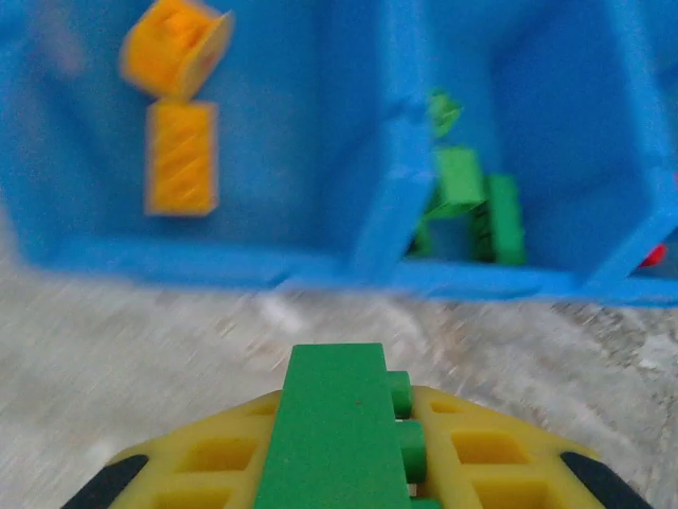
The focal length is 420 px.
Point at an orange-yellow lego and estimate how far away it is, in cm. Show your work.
Position in the image: (173, 50)
Opposite edges: (134, 25), (215, 65)
Size in the image = sqrt((215 - 134)^2 + (65 - 25)^2) = 90 px
Physical size: about 5.2 cm
Distance = focal length * physical size / size in the image = 420 * 5.2 / 90 = 24.3 cm
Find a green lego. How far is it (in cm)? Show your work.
Position in the image: (498, 232)
Opposite edges: (472, 223), (520, 218)
Size in the image = sqrt((520 - 472)^2 + (223 - 218)^2) = 48 px
Physical size: about 3.2 cm
Distance = focal length * physical size / size in the image = 420 * 3.2 / 48 = 28.0 cm
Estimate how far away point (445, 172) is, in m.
0.272
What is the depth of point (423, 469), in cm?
6.4
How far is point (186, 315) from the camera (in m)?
0.235
